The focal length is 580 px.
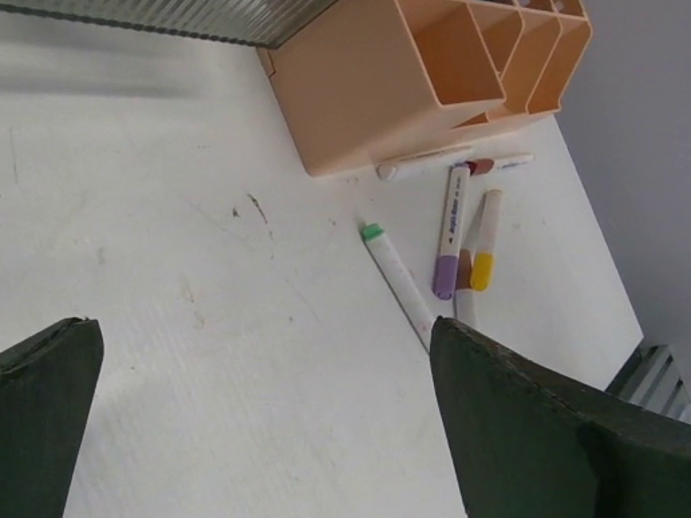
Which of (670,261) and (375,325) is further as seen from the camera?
(670,261)

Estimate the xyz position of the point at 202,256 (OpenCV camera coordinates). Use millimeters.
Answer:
(-67, -1, 265)

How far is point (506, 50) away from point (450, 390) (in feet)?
1.110

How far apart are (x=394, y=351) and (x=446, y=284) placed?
73 mm

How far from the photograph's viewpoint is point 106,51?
0.842ft

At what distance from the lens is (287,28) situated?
24.0 centimetres

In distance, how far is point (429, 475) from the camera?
0.340 meters

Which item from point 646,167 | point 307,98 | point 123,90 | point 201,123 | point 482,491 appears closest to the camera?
point 482,491

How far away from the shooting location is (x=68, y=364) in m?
0.121

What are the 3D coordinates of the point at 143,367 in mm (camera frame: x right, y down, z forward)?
(-82, 44, 227)

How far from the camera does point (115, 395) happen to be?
215 mm

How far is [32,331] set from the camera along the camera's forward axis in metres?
0.198

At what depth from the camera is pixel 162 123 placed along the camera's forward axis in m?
0.270

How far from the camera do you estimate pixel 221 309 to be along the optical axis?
0.264m

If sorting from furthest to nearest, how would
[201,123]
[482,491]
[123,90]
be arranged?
[201,123], [123,90], [482,491]

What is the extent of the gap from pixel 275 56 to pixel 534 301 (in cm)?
30.4

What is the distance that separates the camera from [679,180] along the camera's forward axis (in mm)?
680

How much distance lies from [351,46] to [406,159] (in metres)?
0.120

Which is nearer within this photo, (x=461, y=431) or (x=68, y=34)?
(x=461, y=431)

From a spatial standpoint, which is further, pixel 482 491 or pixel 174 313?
pixel 174 313

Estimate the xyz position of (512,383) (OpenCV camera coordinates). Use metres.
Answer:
(0.028, 0.021, 0.104)

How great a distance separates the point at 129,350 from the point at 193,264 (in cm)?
5.2

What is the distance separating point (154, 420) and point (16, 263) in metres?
0.081
